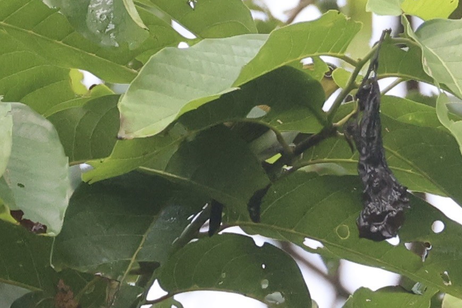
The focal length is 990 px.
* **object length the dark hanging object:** 0.114 meters
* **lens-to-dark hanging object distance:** 0.551 meters
